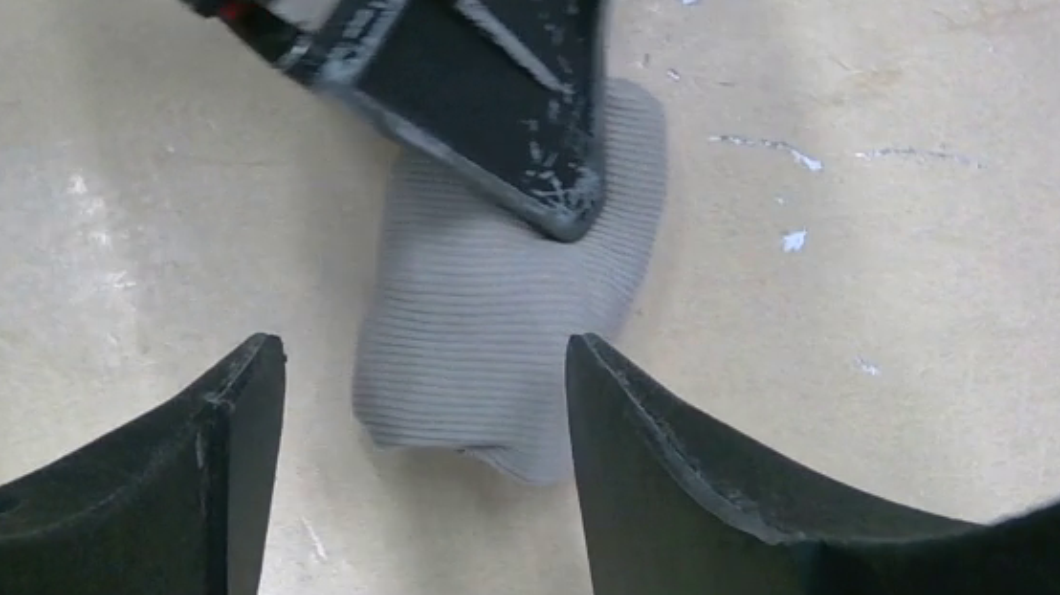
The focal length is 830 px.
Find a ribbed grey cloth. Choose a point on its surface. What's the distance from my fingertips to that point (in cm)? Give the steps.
Where the fingertips would meet: at (425, 351), depth ≈ 15.0 cm
Ribbed grey cloth: at (488, 291), depth ≈ 17.1 cm
Forward = object depth - fingertip depth = 17.1 - 15.0 = 2.1 cm
Right of the fingertips ≈ 1.3 cm
Down from the fingertips ≈ -1.0 cm
Distance = √(forward² + right² + down²) = √(2.1² + 1.3² + (-1.0)²) = 2.7 cm
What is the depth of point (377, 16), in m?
0.12
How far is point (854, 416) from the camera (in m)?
0.21
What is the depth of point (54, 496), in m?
0.08
